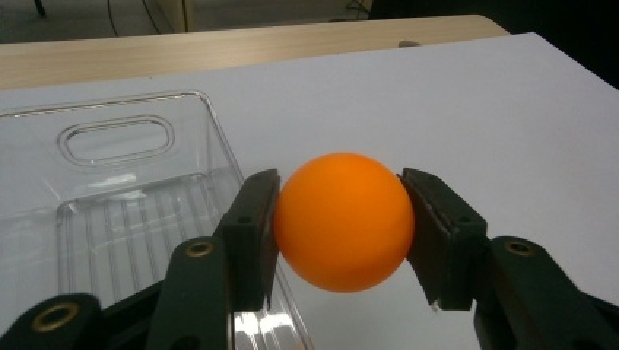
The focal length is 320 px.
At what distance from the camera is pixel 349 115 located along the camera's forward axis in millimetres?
305

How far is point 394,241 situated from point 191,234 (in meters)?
0.164

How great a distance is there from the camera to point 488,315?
6.4 cm

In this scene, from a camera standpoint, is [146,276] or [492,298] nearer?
[492,298]

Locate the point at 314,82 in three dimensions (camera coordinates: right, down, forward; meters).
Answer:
(0.005, -0.095, 0.325)

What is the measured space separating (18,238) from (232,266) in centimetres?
18.7

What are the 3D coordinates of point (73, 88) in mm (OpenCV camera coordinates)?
(-193, -71, 257)

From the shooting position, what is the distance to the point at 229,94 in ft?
0.950

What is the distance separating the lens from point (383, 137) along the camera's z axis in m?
0.296

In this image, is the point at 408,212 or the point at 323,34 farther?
the point at 323,34

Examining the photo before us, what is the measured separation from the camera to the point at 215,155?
200mm

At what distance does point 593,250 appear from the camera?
0.865 feet

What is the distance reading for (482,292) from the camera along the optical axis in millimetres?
66

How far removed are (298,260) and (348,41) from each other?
421mm

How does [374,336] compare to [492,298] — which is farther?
[374,336]

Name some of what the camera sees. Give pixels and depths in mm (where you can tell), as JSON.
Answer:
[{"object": "clear bin", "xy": [137, 212]}, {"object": "orange ball", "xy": [343, 220], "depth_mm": 68}]

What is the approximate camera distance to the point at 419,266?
0.079 metres

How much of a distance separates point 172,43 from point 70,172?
22.6 centimetres
